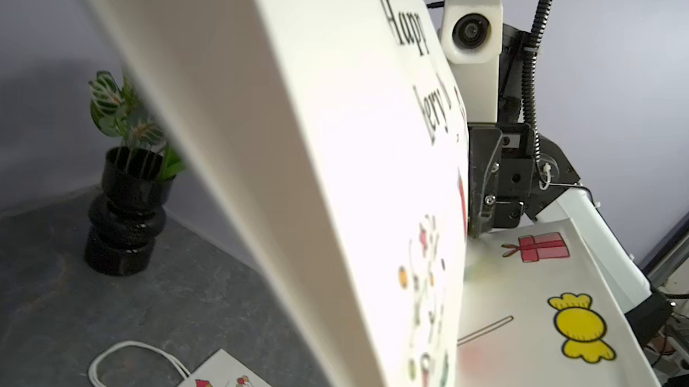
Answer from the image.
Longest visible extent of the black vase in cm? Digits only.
19.4
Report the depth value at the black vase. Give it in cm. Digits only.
57.7
